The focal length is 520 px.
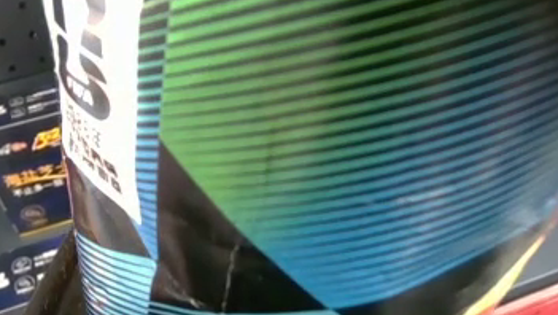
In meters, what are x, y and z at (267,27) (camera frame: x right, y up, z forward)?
(-0.001, 0.009, 0.040)

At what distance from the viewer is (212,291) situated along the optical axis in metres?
0.052

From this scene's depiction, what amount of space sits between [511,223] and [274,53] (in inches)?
1.09

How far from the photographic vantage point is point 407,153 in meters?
0.045

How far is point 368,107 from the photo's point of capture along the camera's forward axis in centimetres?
4.3

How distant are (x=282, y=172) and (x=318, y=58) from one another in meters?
0.010

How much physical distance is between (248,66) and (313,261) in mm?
19

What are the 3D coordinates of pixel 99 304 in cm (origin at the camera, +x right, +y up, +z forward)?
(-2.1, -1.8, 6.0)

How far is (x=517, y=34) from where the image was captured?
0.041 meters

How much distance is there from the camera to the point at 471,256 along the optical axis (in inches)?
2.05

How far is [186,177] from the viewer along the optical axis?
1.83 inches

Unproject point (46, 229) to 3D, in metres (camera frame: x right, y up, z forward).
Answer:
(-0.179, -0.055, 0.382)

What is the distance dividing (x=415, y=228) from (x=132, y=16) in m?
0.030

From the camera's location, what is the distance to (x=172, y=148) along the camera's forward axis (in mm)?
45

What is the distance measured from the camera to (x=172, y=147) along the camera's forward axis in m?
0.045

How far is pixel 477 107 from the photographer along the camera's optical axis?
0.044m

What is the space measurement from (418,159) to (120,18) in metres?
0.027
